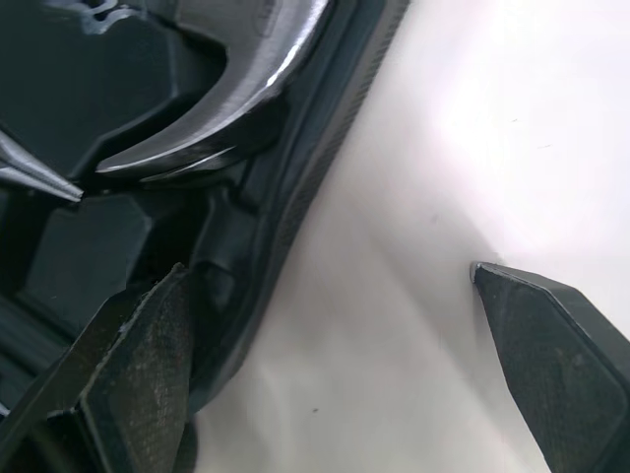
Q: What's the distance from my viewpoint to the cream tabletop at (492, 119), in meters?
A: 0.101 m
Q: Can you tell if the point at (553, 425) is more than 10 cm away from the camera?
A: no
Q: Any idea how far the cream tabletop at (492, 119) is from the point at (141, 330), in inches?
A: 3.8 in
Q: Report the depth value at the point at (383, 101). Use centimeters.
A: 10.7 cm
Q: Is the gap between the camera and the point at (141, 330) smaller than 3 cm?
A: no
